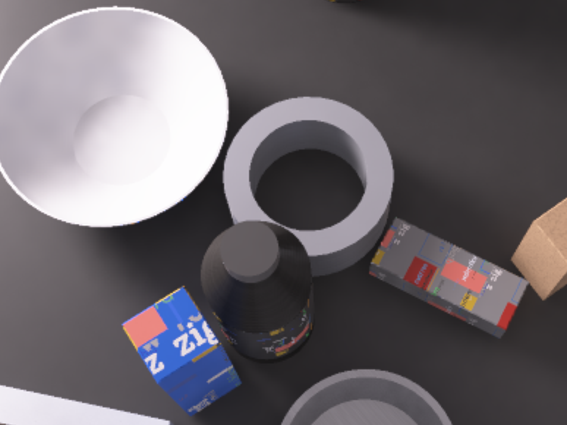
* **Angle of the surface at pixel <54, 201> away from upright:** 41 degrees
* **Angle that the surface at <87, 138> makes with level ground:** 0 degrees
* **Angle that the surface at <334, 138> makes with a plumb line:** 0 degrees
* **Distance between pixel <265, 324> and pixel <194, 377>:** 0.051m
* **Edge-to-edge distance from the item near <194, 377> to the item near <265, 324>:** 0.007m
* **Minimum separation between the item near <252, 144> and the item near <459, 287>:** 0.005m
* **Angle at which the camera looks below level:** 71 degrees
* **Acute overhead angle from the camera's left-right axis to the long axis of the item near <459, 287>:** 28 degrees
